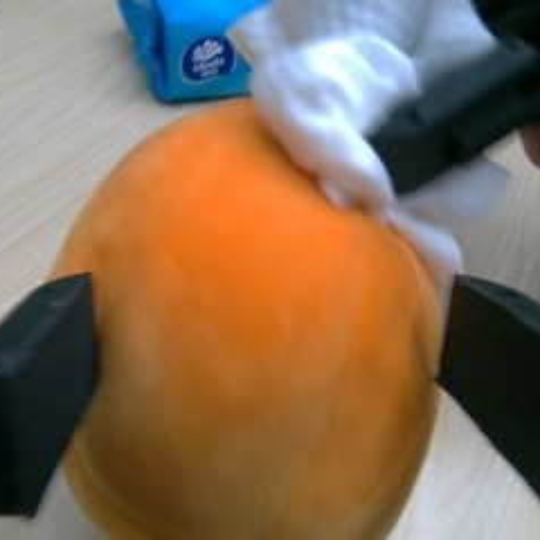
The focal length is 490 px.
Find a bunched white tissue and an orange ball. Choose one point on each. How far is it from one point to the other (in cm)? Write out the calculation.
Bunched white tissue: at (334, 91), depth ≈ 9.8 cm
Orange ball: at (246, 338), depth ≈ 9.4 cm
Offset across the image ≈ 5.2 cm
Depth offset = 9.8 − 9.4 = 0.4 cm
Total distance = √(offset across the image² + depth offset²) = √(5.2² + 0.4²) = 5.2 cm
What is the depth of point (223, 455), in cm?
8.2
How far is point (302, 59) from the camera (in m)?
0.098
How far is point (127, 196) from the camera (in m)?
0.093
